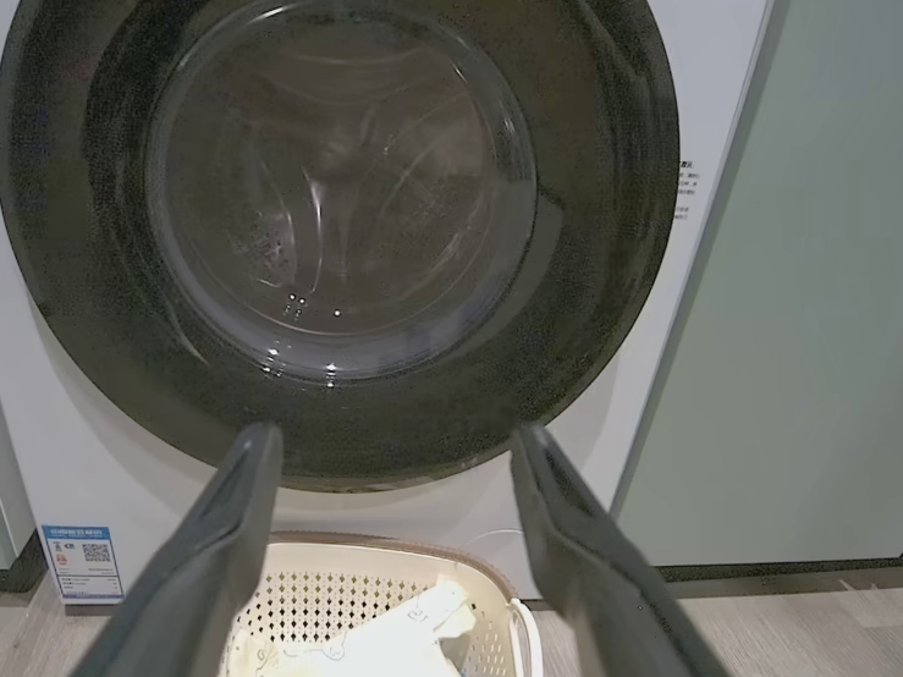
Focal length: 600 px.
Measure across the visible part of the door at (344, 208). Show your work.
Actual size: about 45.4 cm
Opposite edges: (4, 208), (672, 208)
Size in pixels = 672 - 4 = 668 px
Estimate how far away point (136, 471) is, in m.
0.563
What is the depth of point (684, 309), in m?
0.517
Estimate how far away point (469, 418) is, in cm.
50.6
